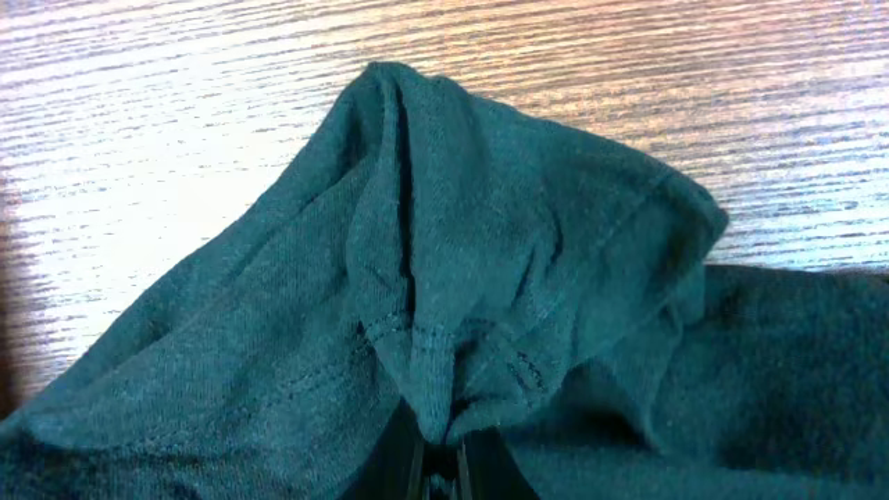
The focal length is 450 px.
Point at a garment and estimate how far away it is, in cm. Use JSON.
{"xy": [459, 270], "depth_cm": 9.2}
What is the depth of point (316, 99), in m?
0.108
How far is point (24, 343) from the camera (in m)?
0.112
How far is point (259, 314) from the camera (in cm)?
9.4
